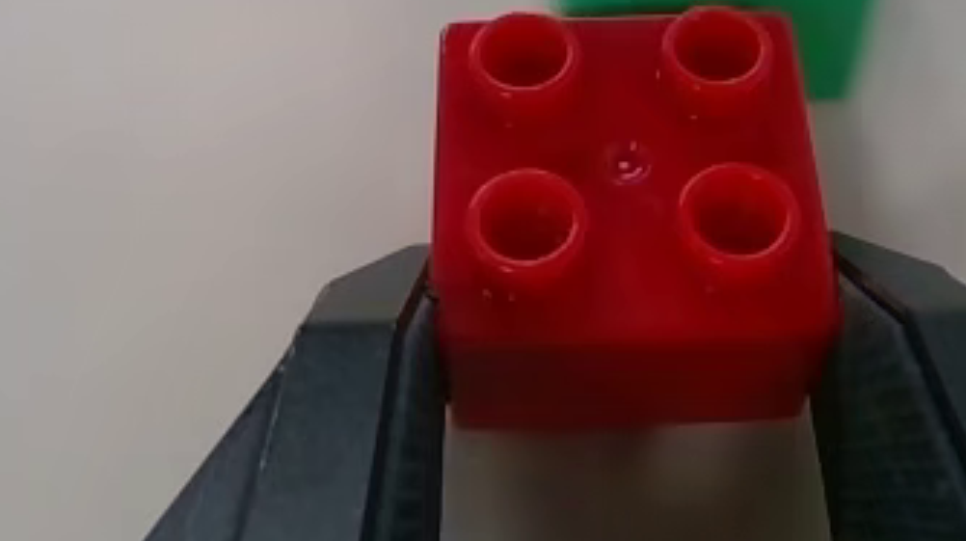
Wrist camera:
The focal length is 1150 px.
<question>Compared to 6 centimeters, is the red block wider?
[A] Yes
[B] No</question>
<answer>[B]</answer>
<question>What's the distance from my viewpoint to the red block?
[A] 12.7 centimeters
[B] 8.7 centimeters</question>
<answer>[B]</answer>
